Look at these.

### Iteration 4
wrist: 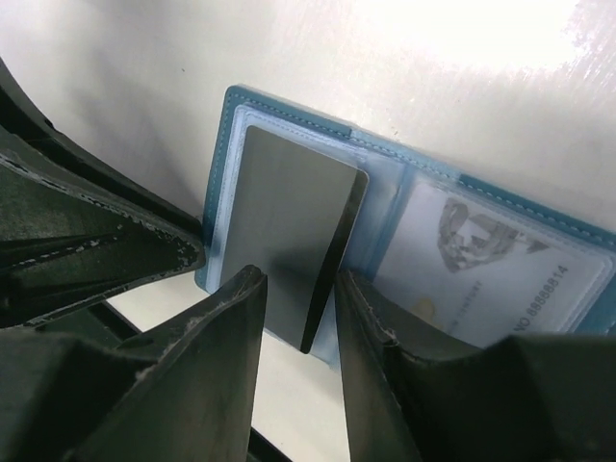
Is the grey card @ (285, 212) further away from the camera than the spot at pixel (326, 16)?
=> yes

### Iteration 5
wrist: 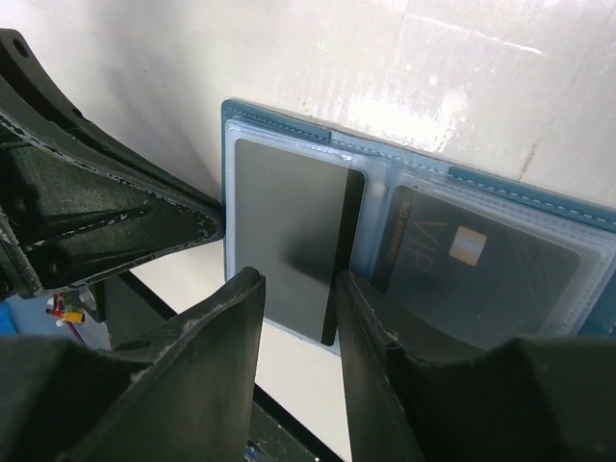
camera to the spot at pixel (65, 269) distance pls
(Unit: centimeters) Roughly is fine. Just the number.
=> 16
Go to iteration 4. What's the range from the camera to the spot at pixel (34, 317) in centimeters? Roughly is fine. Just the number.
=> 14
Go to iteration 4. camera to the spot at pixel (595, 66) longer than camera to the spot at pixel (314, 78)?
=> no

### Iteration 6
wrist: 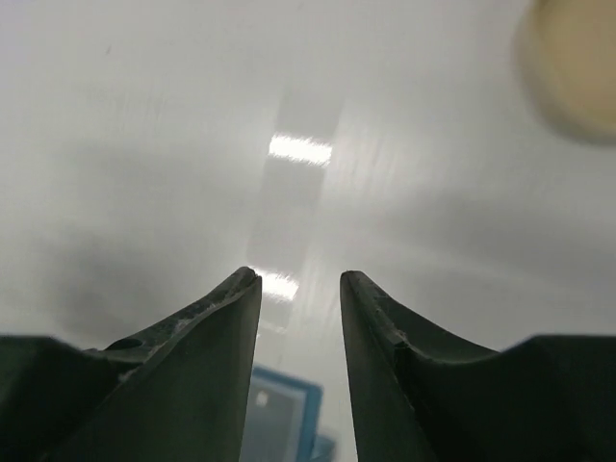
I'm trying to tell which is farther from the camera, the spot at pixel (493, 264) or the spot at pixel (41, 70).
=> spot at pixel (41, 70)
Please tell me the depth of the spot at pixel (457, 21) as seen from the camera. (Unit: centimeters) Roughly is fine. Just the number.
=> 25
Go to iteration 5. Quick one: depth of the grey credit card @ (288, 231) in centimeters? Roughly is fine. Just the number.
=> 16
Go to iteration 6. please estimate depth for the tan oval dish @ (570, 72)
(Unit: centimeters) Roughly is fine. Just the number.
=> 23

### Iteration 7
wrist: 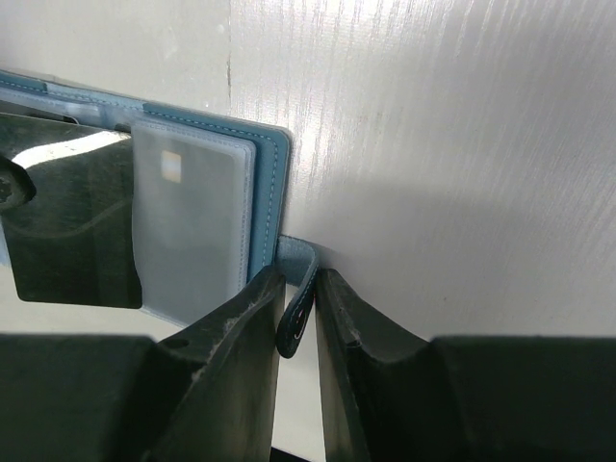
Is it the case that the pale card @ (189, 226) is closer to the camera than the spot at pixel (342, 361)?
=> no
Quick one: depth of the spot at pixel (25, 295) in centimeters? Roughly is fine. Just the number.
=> 17
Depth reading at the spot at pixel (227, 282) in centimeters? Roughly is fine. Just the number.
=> 16

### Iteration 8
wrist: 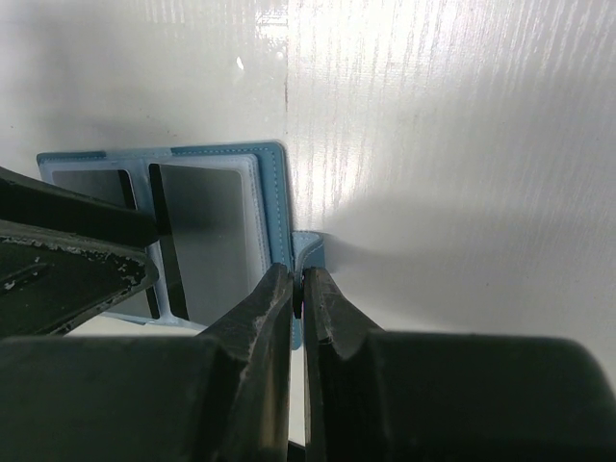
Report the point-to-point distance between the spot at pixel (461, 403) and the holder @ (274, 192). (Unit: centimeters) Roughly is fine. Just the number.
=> 14
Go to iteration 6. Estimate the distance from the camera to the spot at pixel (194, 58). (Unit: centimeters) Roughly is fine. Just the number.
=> 30
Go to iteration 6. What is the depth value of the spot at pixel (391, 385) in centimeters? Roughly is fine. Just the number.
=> 7
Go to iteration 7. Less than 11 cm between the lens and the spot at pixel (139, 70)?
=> no
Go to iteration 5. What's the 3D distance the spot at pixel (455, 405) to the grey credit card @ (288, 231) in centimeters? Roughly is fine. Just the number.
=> 12
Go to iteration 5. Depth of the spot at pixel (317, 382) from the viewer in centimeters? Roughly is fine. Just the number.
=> 20
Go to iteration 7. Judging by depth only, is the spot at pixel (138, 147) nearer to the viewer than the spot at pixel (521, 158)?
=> no
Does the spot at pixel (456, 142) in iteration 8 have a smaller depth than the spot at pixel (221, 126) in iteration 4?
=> yes
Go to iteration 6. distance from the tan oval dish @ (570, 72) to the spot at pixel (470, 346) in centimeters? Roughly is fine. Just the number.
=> 24
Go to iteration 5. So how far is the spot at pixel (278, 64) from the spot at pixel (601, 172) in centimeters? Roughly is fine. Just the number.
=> 11
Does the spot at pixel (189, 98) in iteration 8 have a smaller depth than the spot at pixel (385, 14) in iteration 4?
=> no
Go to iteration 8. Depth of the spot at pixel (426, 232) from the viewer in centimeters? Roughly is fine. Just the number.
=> 15
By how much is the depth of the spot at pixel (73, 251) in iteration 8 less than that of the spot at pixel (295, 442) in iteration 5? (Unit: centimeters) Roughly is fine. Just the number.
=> 11
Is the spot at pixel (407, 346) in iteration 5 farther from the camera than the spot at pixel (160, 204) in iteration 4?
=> no
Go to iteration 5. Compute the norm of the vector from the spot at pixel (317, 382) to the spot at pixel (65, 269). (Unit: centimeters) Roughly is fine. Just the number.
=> 13
